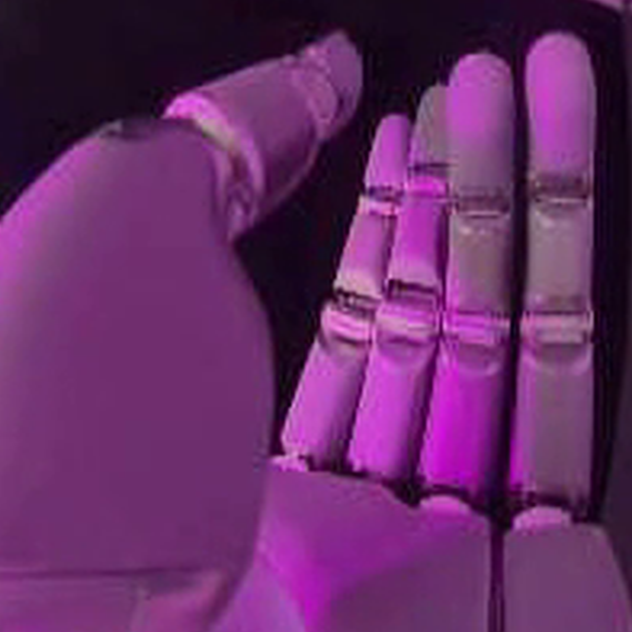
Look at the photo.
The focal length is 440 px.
<question>In this picture, how far from the camera is the spot at (40, 59)?</question>
<answer>79.1 cm</answer>
<question>the depth at the spot at (49, 123)?</question>
<answer>76.7 cm</answer>
<question>Estimate the real-world distance between the spot at (11, 43) and the spot at (267, 17).</question>
<answer>67.8 cm</answer>
<question>Tell me the distance from the viewpoint to the spot at (11, 43).</question>
<answer>81.2 cm</answer>
<question>Depth of the spot at (267, 17) from the viewer?</question>
<answer>71.6 cm</answer>
<question>Is the gap between the camera and the spot at (62, 20) smaller than 47 cm? Write 1 for yes and 0 for no.</question>
<answer>0</answer>
<question>I need to know if the spot at (65, 36) is closer than 160 cm to the camera. Write 1 for yes and 0 for no.</question>
<answer>1</answer>
